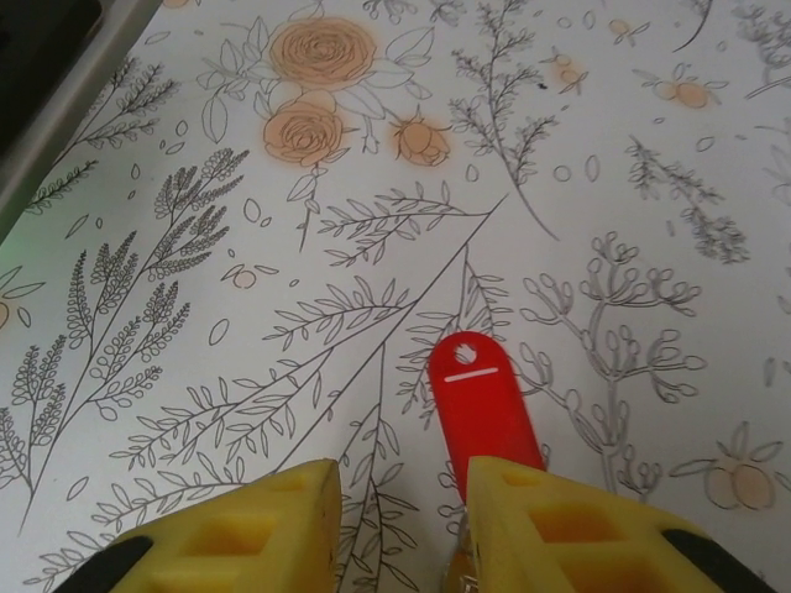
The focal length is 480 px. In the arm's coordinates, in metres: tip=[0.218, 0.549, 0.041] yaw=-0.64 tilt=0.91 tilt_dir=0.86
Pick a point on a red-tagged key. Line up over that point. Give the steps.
Red-tagged key: pixel (485, 419)
Going straight down, the gripper lands at: (395, 490)
Gap right in the image ≈ 0.022 m
Gap up in the image ≈ 0.016 m
Image right, in the arm's axes = (cos(yaw), sin(yaw)) = (cos(-0.64), sin(-0.64)) = (0.802, -0.597)
Image up, in the arm's axes = (-sin(yaw), cos(yaw)) = (0.597, 0.802)
Move = gap right × image right + gap up × image up = 0.022 × (0.802, -0.597) + 0.016 × (0.597, 0.802) = (0.027, 0.000) m
Target = tip + move = (0.218, 0.549) + (0.027, 0.000) = (0.245, 0.549) m
Length of the move = √(0.027² + 0.000²) = 0.027 m
Lined up to begin with (within 0.02 m)? 0.027 ≥ 0.02, so no
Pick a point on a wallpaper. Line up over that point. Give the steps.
Wallpaper: pixel (300, 192)
Going straight down, the gripper lands at: (395, 490)
Gap right in the image ≈ -0.029 m
Gap up in the image ≈ 0.087 m
Image right, in the arm's axes = (cos(yaw), sin(yaw)) = (cos(-0.64), sin(-0.64)) = (0.802, -0.597)
Image up, in the arm's axes = (-sin(yaw), cos(yaw)) = (0.597, 0.802)
Move = gap right × image right + gap up × image up = -0.029 × (0.802, -0.597) + 0.087 × (0.597, 0.802) = (0.029, 0.087) m
Target = tip + move = (0.218, 0.549) + (0.029, 0.087) = (0.247, 0.636) m
Length of the move = √(0.029² + 0.087²) = 0.092 m
Lined up to begin with (within 0.02 m)? 0.092 ≥ 0.02, so no
